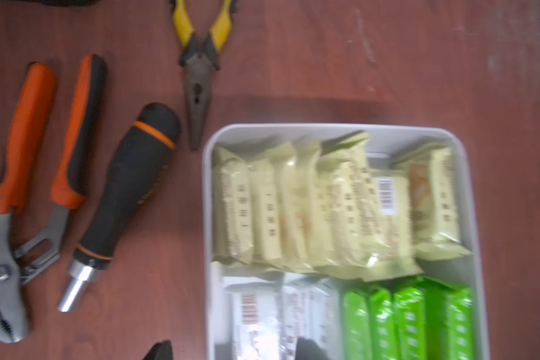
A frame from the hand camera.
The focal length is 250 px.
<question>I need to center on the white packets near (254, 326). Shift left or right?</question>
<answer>That's right.</answer>
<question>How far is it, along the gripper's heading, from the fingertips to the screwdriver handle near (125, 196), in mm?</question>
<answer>95 mm more.</answer>
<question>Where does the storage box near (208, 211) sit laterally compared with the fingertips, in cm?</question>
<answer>Close to 1.9 cm left.</answer>
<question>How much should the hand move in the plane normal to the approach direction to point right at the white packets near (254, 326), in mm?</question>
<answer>Move 13 mm right and 71 mm down.</answer>
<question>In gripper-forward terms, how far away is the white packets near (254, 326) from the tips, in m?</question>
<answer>0.065 m along the approach axis.</answer>
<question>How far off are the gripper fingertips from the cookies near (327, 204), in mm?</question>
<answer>My estimate: 116 mm.</answer>
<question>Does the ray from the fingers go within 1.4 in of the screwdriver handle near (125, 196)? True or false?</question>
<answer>false</answer>
